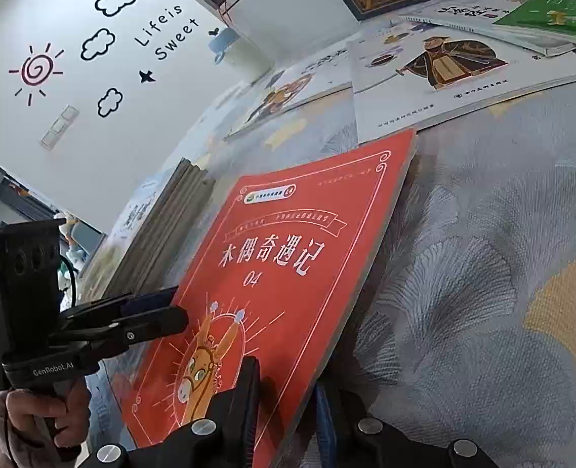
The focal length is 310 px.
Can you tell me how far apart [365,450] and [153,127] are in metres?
1.804

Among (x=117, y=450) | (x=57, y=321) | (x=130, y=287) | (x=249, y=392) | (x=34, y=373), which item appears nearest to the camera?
(x=117, y=450)

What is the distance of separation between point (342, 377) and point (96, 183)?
167.1cm

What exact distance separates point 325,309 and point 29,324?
19.9 centimetres

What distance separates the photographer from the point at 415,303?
0.107 meters

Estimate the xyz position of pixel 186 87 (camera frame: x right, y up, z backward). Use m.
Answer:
(-0.586, 0.899, -1.656)

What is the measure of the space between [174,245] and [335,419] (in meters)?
0.269

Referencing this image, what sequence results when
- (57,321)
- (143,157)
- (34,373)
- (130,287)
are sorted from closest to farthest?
(34,373) < (57,321) < (130,287) < (143,157)

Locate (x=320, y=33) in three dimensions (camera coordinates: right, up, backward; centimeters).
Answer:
(6.7, 41.2, -53.7)

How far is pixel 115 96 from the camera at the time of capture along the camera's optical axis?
1.413 metres

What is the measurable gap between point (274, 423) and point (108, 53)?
1963mm

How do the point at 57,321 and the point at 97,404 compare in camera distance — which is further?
the point at 97,404

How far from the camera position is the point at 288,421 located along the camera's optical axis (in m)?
0.101

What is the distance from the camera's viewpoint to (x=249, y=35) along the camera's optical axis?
610 millimetres

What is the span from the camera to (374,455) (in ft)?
0.200

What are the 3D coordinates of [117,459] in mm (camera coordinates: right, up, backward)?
(-42, -53, -53)

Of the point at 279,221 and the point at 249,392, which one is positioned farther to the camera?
the point at 279,221

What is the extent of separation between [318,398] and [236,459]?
36 millimetres

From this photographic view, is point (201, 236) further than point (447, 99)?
Yes

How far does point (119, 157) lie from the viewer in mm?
1458

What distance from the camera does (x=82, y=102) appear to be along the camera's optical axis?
1.298 metres

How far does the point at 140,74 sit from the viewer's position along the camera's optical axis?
4.888 feet

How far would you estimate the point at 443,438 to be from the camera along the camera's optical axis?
0.071 m
